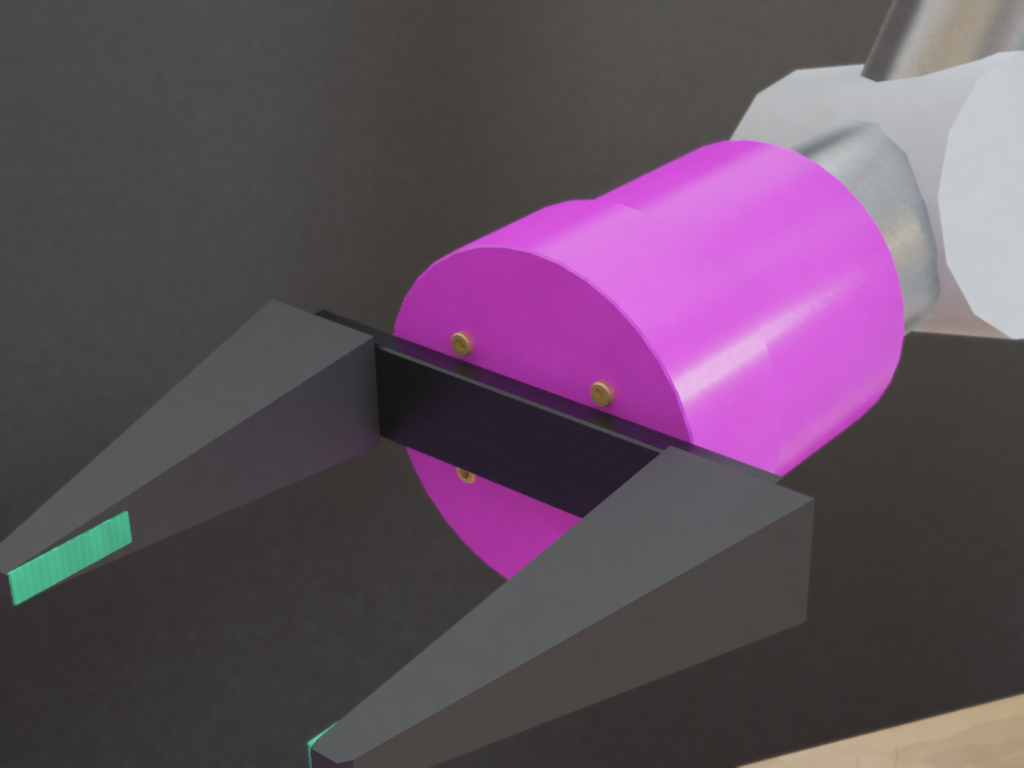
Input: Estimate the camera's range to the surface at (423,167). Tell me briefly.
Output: 621 millimeters from the camera.
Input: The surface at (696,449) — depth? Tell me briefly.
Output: Roughly 311 millimeters.
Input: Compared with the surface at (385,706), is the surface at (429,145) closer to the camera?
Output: no
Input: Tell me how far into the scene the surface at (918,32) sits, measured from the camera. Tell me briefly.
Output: Roughly 420 millimeters from the viewpoint.
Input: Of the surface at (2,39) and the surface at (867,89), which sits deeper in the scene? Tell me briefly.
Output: It's the surface at (2,39).
